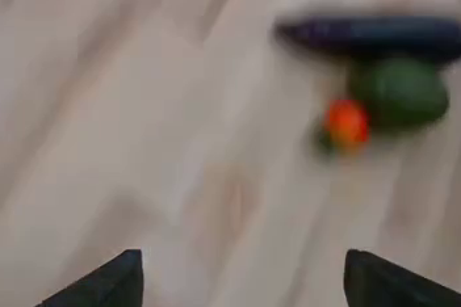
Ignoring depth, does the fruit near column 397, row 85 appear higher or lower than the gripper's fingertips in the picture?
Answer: higher
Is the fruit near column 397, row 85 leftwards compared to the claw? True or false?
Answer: false
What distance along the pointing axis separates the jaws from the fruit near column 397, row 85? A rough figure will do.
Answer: 20cm
